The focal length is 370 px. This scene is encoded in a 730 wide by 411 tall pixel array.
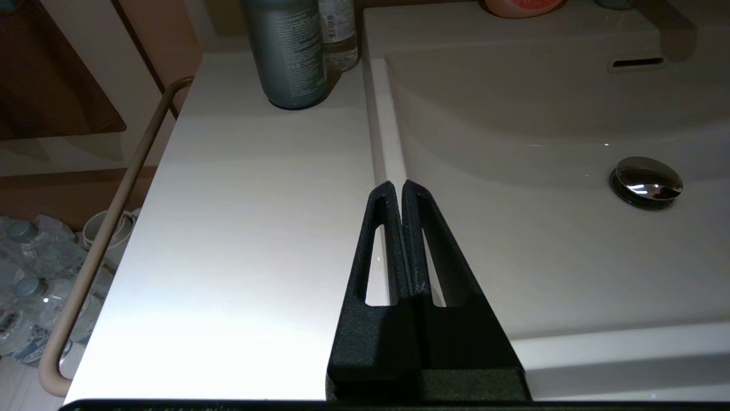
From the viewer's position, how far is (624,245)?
36.1 centimetres

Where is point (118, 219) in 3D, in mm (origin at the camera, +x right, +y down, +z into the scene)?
(-253, 6, 375)

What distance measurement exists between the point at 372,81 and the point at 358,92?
0.085 meters

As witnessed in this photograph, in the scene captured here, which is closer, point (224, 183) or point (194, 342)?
point (194, 342)

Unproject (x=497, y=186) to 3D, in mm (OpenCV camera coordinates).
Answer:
(148, -29, 414)

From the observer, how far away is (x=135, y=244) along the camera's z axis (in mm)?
322

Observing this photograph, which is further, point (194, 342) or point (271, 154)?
point (271, 154)

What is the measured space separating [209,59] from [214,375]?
1.428 feet

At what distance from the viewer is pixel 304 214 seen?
33.8 centimetres

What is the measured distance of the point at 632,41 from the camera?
0.412 metres

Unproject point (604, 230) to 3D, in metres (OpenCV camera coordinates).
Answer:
(0.244, 0.018, 0.373)

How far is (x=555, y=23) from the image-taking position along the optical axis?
427mm

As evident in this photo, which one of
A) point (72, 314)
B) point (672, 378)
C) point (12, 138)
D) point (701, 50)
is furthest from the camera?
point (12, 138)

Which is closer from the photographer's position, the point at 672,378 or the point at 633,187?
the point at 672,378

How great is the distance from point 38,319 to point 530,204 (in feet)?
2.713

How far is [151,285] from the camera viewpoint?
0.298 m

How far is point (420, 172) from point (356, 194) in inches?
2.83

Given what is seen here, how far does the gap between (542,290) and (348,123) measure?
262mm

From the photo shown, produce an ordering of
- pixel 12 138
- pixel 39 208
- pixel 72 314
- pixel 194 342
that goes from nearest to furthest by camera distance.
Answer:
pixel 194 342 < pixel 72 314 < pixel 12 138 < pixel 39 208

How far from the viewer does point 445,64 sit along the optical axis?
420 millimetres

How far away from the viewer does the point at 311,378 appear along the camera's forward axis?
24.9 cm

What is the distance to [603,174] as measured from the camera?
42.6cm

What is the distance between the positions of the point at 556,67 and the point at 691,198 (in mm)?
202
